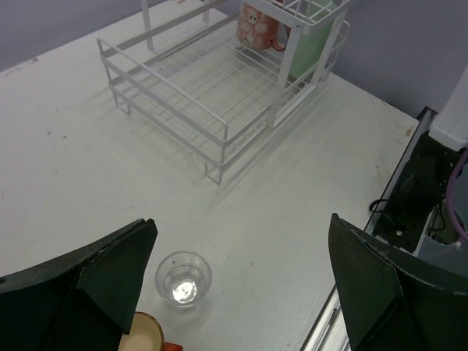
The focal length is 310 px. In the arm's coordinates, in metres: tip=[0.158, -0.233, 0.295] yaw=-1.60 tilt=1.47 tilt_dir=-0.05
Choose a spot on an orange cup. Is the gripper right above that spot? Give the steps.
Orange cup: pixel (141, 349)
Where the gripper would land: (211, 343)
Gap right in the picture ≈ -0.075 m
Gap up in the picture ≈ -0.015 m
Picture right, in the arm's axes = (cos(yaw), sin(yaw)) = (cos(-1.60), sin(-1.60)) = (-0.029, -1.000)
Picture up, in the arm's axes = (-sin(yaw), cos(yaw)) = (1.000, -0.029)
Move = gap right · picture right + gap up · picture up = -0.075 · (-0.029, -1.000) + (-0.015) · (1.000, -0.029) = (-0.013, 0.075) m
Target = tip + move = (0.158, -0.233) + (-0.013, 0.075) = (0.145, -0.158) m
Distance to move = √((-0.013)² + 0.075²) = 0.076 m
Lined up (within 0.02 m)? 0.076 ≥ 0.02, so no
